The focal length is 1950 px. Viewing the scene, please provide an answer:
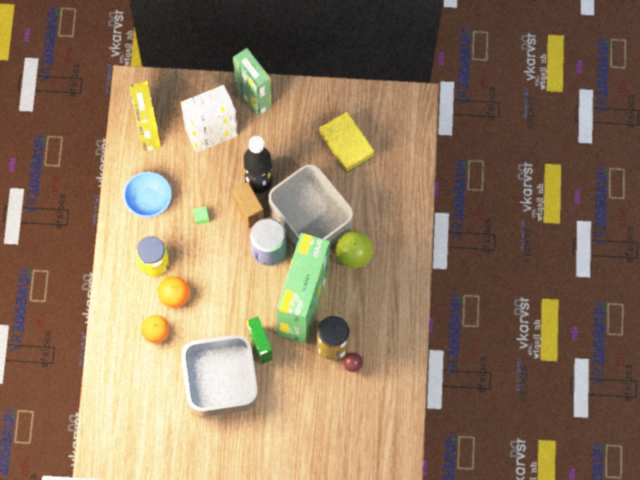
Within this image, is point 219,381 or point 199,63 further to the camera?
point 199,63

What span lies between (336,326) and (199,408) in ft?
1.090

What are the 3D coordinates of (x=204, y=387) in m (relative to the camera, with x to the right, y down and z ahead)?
(-0.244, 0.312, 4.125)

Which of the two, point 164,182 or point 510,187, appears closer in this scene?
point 164,182

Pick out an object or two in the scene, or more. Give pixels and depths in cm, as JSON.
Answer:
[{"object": "bottle", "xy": [258, 166], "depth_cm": 411.8}]

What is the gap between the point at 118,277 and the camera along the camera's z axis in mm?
4201

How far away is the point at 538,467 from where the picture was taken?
4783 millimetres

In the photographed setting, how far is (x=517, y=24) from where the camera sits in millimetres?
5151

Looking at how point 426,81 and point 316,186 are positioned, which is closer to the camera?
point 316,186

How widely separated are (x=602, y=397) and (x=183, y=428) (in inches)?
48.56

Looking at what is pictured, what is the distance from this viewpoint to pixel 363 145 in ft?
13.983

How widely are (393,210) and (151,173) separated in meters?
0.532

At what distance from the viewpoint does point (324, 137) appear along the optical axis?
4.281 meters

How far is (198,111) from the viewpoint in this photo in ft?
13.611

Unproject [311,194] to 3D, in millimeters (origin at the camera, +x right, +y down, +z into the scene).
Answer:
(-19, -99, 4261)

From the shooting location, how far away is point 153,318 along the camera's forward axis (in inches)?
162.21

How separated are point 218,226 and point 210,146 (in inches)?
7.30

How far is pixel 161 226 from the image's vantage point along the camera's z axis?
423.8cm
